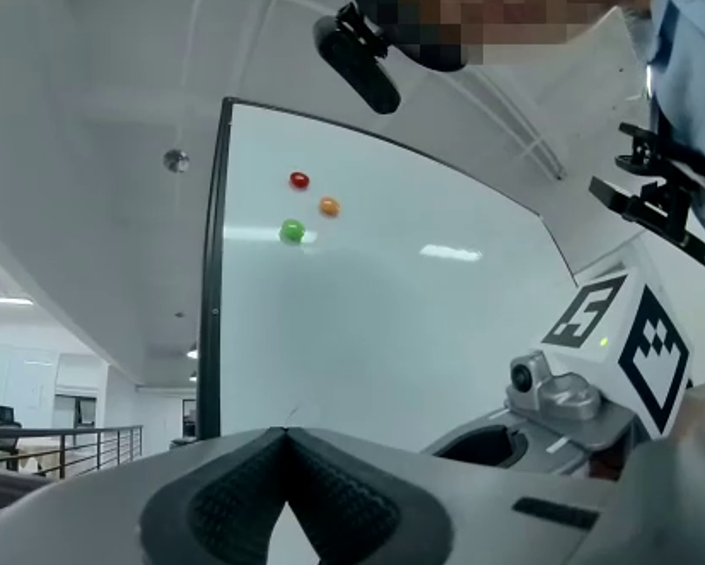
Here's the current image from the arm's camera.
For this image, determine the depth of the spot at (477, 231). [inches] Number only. 22
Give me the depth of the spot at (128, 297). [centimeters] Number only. 276
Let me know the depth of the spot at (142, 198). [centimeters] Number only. 217
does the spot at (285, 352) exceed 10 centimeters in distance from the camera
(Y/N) Y
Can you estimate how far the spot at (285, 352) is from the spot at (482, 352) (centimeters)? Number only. 30
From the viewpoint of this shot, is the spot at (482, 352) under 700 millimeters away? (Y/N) Y
